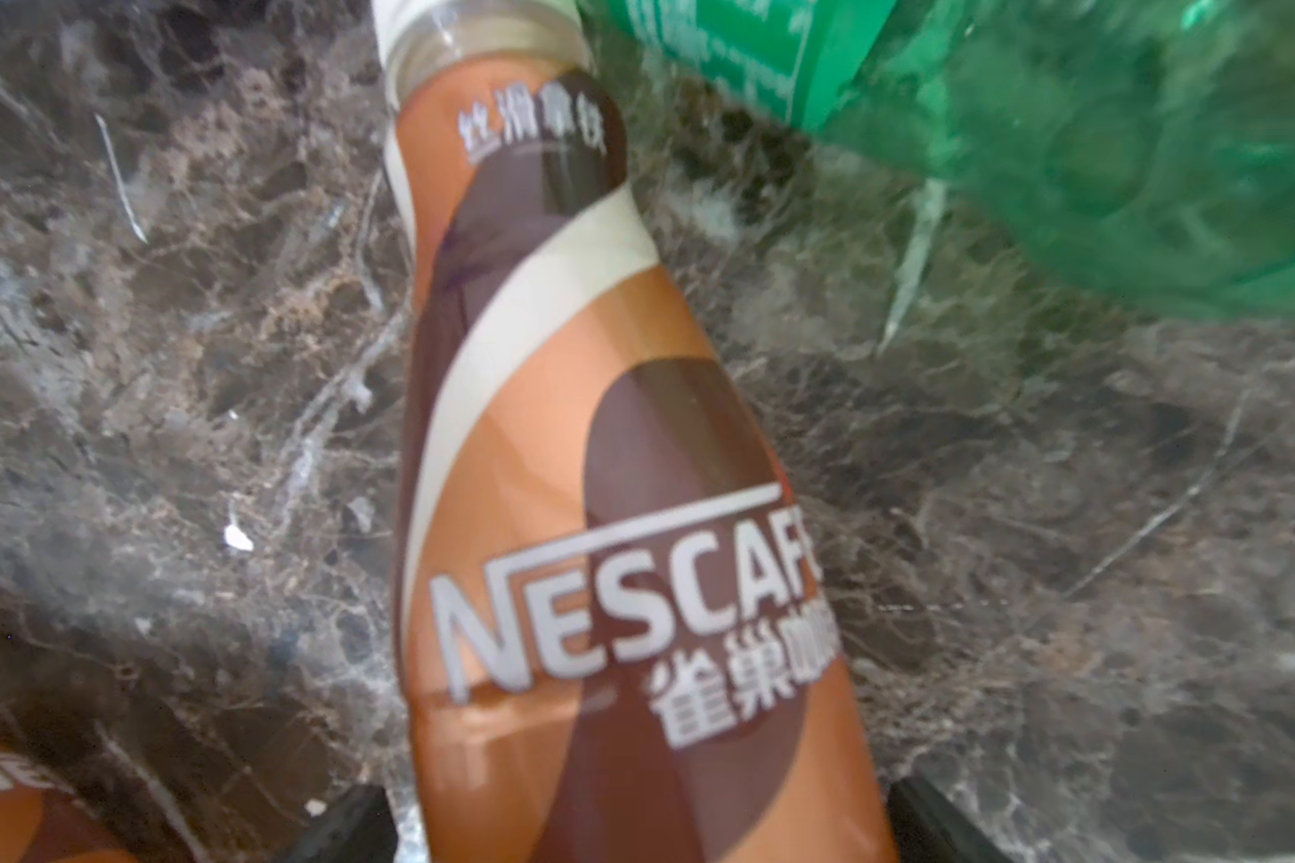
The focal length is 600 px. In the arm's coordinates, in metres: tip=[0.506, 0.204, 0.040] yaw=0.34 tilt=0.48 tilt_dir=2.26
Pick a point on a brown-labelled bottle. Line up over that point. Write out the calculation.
Brown-labelled bottle: at (653, 794)
Where the gripper would land: (651, 745)
Gap right in the picture ≈ 0.009 m
Gap up in the picture ≈ 0.022 m (as if seen from straight overhead; perspective puts the point's pixel below the landing spot)
Picture right, in the arm's axes = (cos(yaw), sin(yaw)) = (cos(0.34), sin(0.34)) = (0.943, 0.333)
Picture up, in the arm's axes = (-sin(yaw), cos(yaw)) = (-0.333, 0.943)
Move = gap right × picture right + gap up × picture up = 0.009 × (0.943, 0.333) + 0.022 × (-0.333, 0.943) = (0.001, 0.024) m
Target = tip + move = (0.506, 0.204) + (0.001, 0.024) = (0.507, 0.228) m
Distance to move = √(0.001² + 0.024²) = 0.024 m
Lined up already (within 0.02 m)? 0.024 ≥ 0.02, so no
